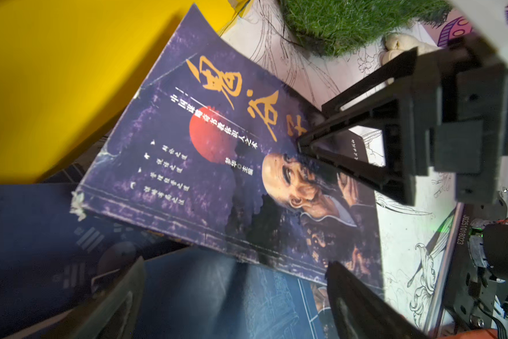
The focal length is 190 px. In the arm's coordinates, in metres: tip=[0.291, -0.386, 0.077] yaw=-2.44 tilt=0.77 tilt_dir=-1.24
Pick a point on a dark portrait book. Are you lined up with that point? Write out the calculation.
Dark portrait book: pixel (199, 171)
Where the gripper would land if lowered straight down: (225, 263)
Gap right in the picture ≈ -0.017 m
Gap up in the picture ≈ 0.050 m
Picture right, in the arm's axes = (cos(yaw), sin(yaw)) = (cos(-2.44), sin(-2.44)) = (-0.764, -0.645)
Picture up, in the arm's axes = (-sin(yaw), cos(yaw)) = (0.645, -0.764)
Move = gap right × picture right + gap up × picture up = -0.017 × (-0.764, -0.645) + 0.050 × (0.645, -0.764) = (0.045, -0.027) m
New position = tip + move = (0.291, -0.386) + (0.045, -0.027) = (0.336, -0.413) m
Length of the move = √(0.045² + (-0.027)²) = 0.052 m
Lined up (within 0.02 m)? 0.052 ≥ 0.02, so no
